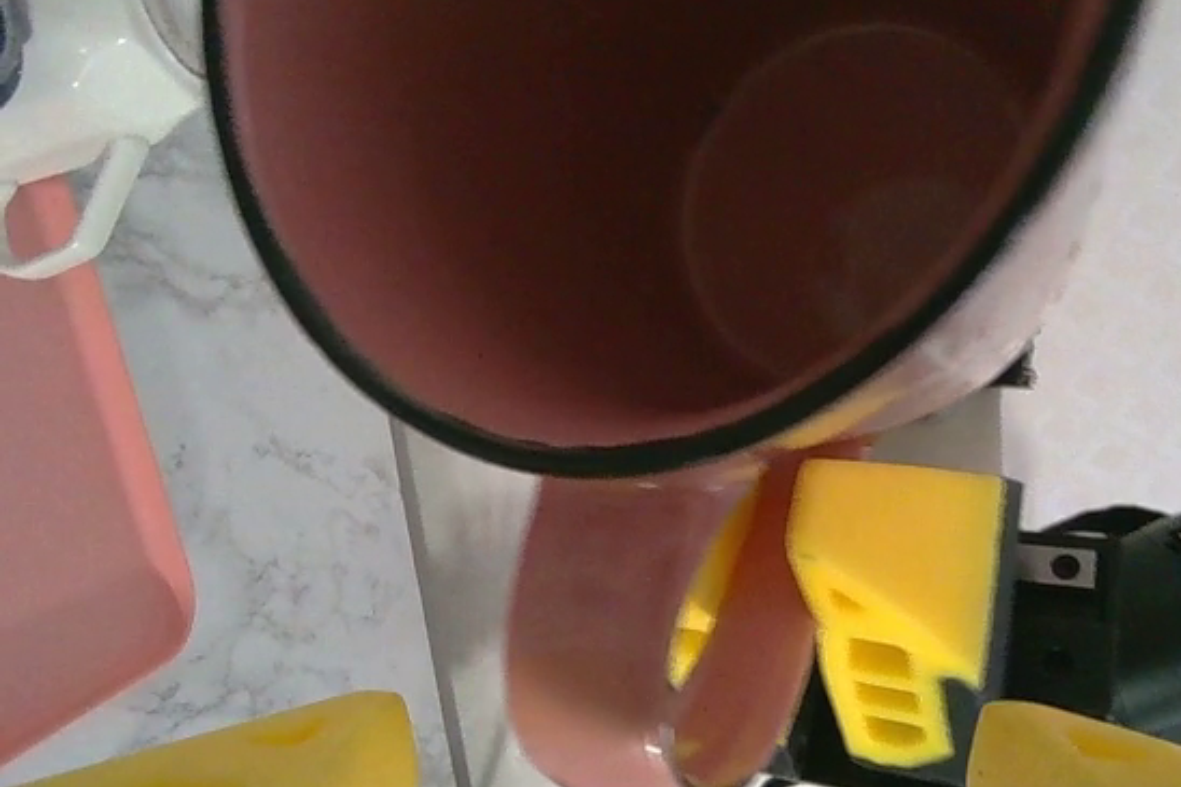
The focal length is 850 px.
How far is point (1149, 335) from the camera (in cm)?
72.8
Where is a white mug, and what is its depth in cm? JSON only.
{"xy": [108, 61], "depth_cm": 28.6}
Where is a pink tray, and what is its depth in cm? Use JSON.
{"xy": [93, 561], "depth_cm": 35.7}
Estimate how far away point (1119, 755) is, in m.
0.076
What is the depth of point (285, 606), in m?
0.499
